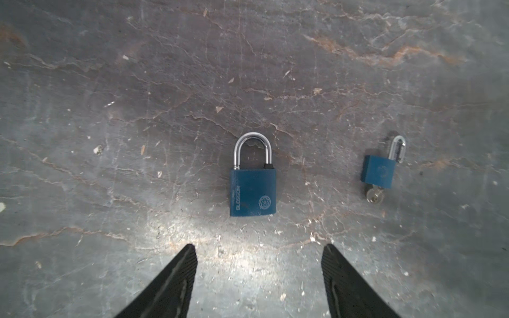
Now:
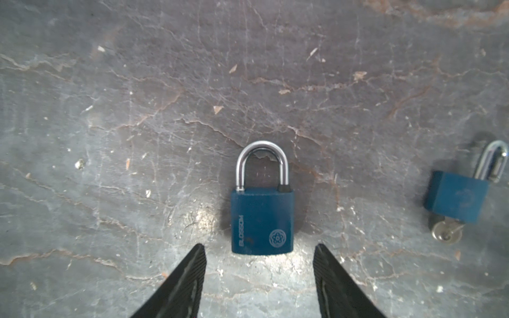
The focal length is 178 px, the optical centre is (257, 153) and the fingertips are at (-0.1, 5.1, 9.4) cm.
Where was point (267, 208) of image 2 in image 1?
[257, 180]
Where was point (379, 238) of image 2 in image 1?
[333, 204]
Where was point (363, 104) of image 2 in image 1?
[320, 110]
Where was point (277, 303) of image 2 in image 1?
[262, 260]
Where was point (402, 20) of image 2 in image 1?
[341, 57]
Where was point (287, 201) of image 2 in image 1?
[271, 175]
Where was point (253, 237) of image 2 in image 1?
[247, 202]
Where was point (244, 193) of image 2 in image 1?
[240, 169]
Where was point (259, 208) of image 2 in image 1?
[251, 180]
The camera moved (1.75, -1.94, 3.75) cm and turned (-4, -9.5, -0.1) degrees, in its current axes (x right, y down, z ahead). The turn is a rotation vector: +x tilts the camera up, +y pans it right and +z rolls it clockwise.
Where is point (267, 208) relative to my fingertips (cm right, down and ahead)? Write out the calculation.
In image 1: (257, 180)
Lens distortion: small
Corrected for the turn = (257, 180) rotated by (4, 9.5, 0.1) degrees = (287, 168)
Parallax in y = 168 - 208 = -40 px
Pixels from centre = 168 - 153 = 15 px
Depth = (focal length * move down - pixels from centre * move ahead) / parallax = (178 * (-1.94) - 15 * 3.75) / (-40) = (-345.32 - 56.25) / (-40) = -401.57 / (-40) = 10.0 cm
Right of the camera ≈ 0.6 cm
Down from the camera ≈ 2.9 cm
Offset = (right, down, depth) - fingertips = (0.6, 2.9, 10.0) - (-0.1, 5.1, 9.4) = (0.7, -2.2, 0.6) cm
Between the fingers? maybe
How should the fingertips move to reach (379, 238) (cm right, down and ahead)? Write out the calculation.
In image 1: (333, 204)
Lens distortion: small
Corrected for the turn = (333, 204) rotated by (4, 9.5, 0.1) degrees = (369, 195)
Parallax in y = 195 - 238 = -43 px
Pixels from centre = 195 - 153 = 42 px
Depth = (focal length * move down - pixels from centre * move ahead) / parallax = (178 * (-1.94) - 42 * 3.75) / (-43) = (-345.32 - 157.5) / (-43) = -502.82 / (-43) = 11.7 cm
Right of the camera ≈ 8.0 cm
Down from the camera ≈ 5.2 cm
Offset = (right, down, depth) - fingertips = (8.0, 5.2, 11.7) - (-0.1, 5.1, 9.4) = (8.1, 0.1, 2.3) cm
Between the fingers? no
